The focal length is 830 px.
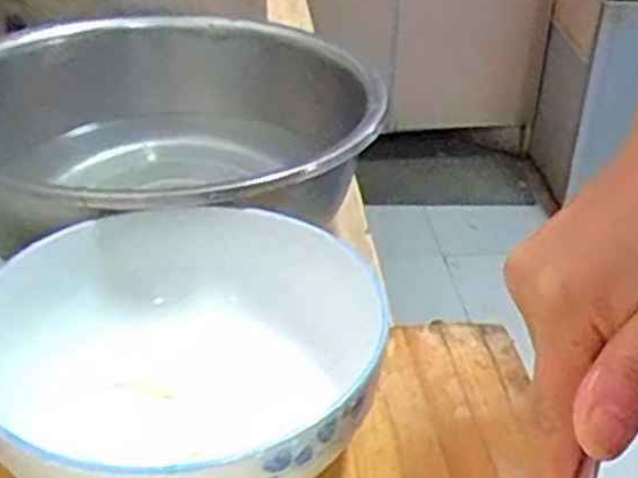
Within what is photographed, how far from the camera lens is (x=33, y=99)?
2.063 feet

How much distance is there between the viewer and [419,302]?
1.809 m

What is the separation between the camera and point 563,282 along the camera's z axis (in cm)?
23.6

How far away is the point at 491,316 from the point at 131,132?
4.316 ft

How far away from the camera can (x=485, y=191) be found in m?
2.054

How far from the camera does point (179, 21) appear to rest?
2.159 ft

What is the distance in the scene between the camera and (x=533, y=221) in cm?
194.4

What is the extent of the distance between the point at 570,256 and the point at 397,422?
20.0 cm

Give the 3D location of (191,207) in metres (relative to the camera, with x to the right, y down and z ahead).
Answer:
(-0.066, -0.016, 0.441)

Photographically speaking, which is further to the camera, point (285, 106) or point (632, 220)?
point (285, 106)

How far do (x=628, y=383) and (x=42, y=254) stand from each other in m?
0.298

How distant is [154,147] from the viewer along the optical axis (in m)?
0.635

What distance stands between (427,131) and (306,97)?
1447 mm

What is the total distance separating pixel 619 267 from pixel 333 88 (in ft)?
1.469

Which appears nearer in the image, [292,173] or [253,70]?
[292,173]

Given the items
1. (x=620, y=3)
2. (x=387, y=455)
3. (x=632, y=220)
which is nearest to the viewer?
(x=632, y=220)

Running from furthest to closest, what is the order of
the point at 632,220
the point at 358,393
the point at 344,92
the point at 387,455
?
1. the point at 344,92
2. the point at 387,455
3. the point at 358,393
4. the point at 632,220

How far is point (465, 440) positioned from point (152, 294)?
17.6 centimetres

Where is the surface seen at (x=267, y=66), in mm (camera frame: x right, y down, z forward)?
(-39, -133, 666)

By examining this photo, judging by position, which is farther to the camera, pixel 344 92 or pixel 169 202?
pixel 344 92

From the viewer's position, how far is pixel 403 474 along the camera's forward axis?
0.384 m

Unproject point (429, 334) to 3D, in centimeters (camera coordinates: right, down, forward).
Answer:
(6.3, 5.5, 47.1)

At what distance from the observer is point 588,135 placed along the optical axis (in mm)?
1796
